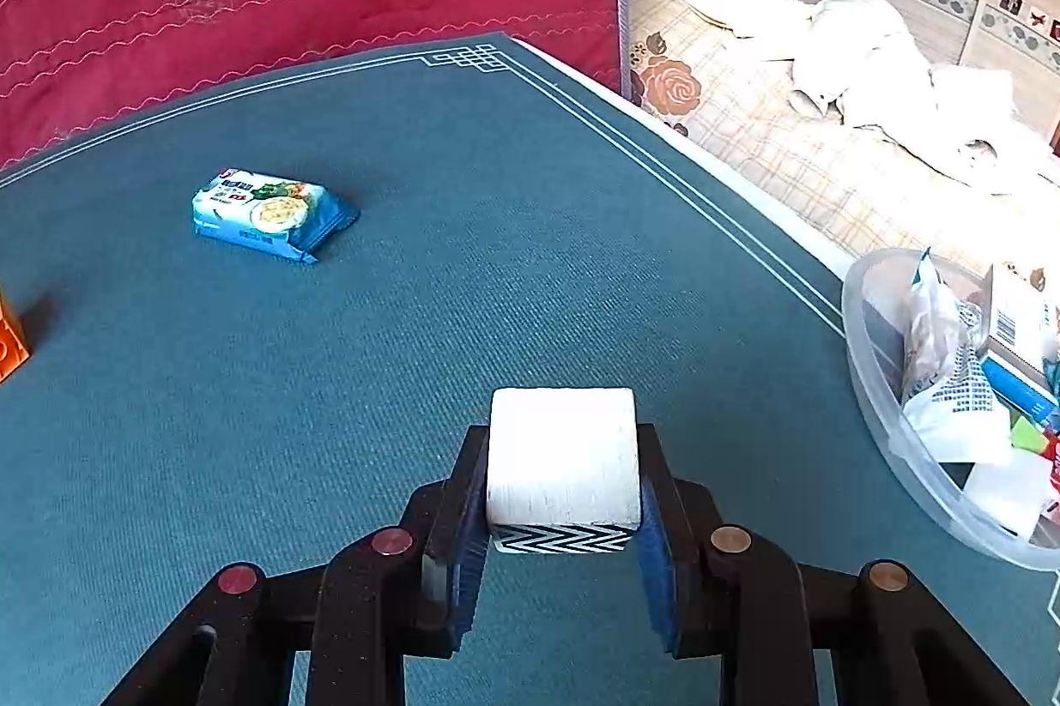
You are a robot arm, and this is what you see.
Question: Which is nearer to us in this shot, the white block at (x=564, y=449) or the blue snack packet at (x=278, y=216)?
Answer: The white block

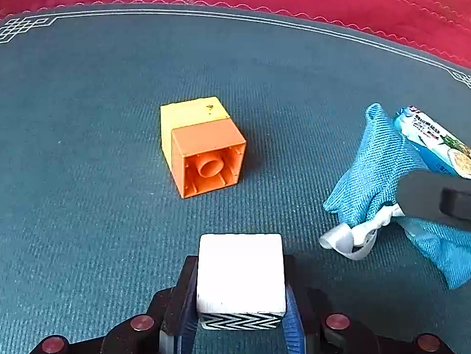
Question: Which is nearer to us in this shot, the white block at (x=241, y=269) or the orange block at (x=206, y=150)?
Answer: The white block

